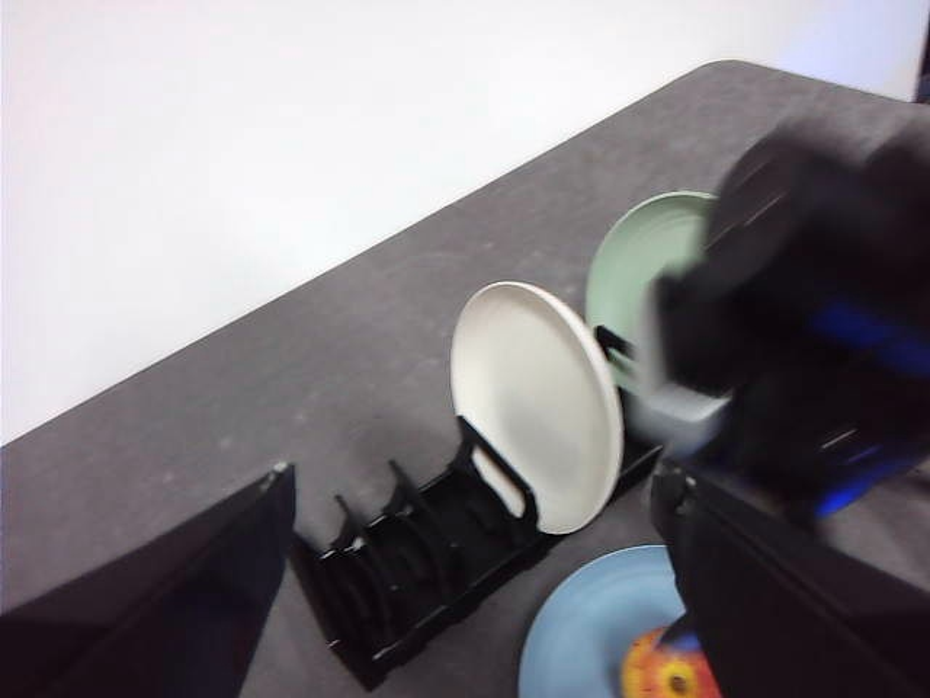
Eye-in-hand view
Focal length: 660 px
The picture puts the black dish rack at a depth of 20 in.
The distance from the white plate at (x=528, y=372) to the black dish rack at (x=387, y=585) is 8 in.
